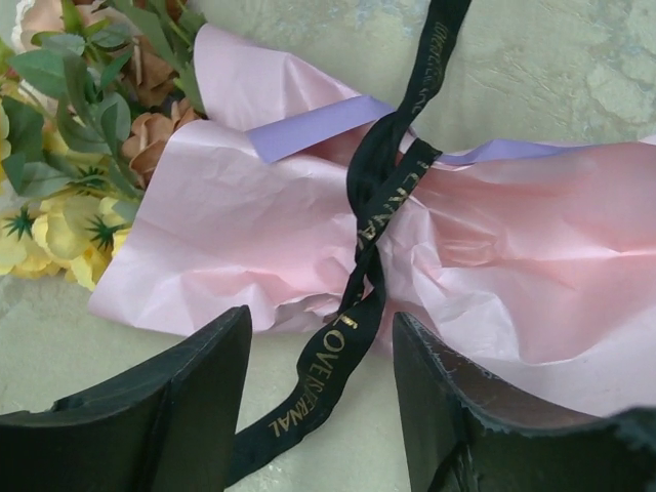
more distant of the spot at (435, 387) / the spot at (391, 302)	the spot at (391, 302)
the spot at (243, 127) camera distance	9.3 in
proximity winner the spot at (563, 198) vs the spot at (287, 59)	the spot at (563, 198)
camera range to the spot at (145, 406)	2.9 in
